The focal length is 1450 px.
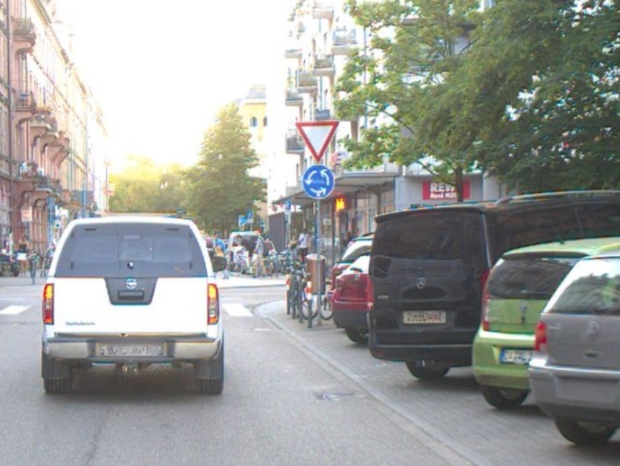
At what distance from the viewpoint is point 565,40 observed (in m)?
25.1

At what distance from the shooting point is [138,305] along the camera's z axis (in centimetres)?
1381

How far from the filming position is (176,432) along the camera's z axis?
39.1 ft

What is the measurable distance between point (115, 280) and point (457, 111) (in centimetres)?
1362

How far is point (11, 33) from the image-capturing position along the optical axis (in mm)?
72287

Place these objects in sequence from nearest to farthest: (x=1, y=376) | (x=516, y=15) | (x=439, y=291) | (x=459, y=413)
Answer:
(x=459, y=413), (x=439, y=291), (x=1, y=376), (x=516, y=15)

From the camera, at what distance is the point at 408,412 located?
13.5 metres

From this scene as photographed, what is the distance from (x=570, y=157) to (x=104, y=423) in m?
19.0

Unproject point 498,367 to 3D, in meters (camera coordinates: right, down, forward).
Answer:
(1.69, 1.15, 13.15)

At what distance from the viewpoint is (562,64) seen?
24413mm

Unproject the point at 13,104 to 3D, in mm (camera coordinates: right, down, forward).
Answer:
(-14917, -6183, 72513)

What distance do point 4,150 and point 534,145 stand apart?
153ft

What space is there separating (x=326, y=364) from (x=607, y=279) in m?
8.41

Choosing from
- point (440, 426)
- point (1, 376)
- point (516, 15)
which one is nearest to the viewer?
point (440, 426)

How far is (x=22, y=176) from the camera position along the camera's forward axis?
7398cm

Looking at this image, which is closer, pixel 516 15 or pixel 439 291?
pixel 439 291

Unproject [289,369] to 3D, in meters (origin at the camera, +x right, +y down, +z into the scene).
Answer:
(-0.26, 1.62, 18.14)

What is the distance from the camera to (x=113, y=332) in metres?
13.8

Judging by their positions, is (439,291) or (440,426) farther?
(439,291)

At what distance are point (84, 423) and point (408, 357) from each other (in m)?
4.35

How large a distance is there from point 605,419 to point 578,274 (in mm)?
1078

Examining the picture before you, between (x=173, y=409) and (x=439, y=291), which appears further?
(x=439, y=291)

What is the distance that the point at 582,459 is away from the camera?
10364 millimetres
